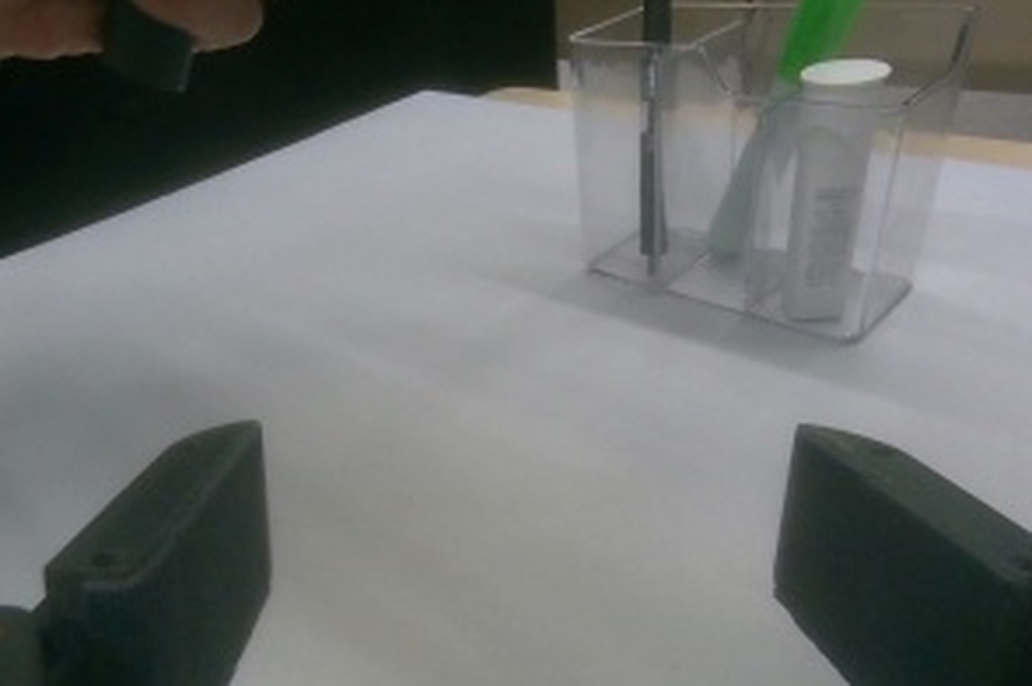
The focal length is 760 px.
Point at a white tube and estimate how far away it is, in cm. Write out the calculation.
Location: (837, 82)
Edges: (822, 316), (847, 62)
Size in the image = √((847 − 822)² + (316 − 62)²) = 255 px
Actual size ≈ 8.6 cm
Depth = focal length × actual size / size in the image = 760 × 8.6 / 255 = 25.6 cm
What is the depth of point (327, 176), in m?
0.51
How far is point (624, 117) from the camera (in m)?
0.30
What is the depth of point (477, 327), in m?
0.33
